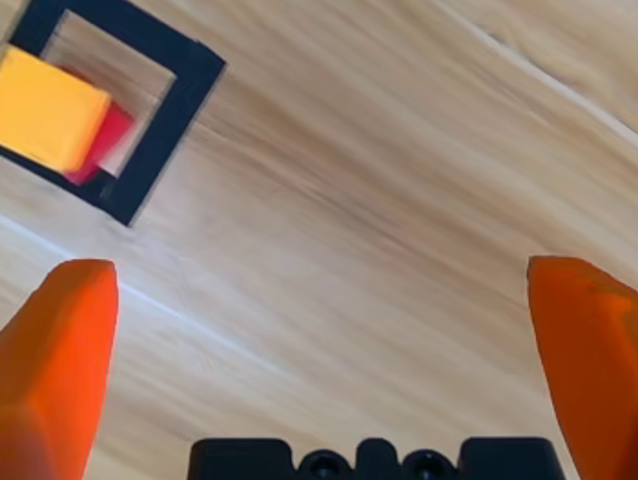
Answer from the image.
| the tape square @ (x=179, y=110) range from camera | 37.4 cm |
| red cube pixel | (x=106, y=143) |
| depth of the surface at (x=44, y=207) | 37.2 cm |
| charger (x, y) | no charger in this image |
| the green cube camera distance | not in this picture |
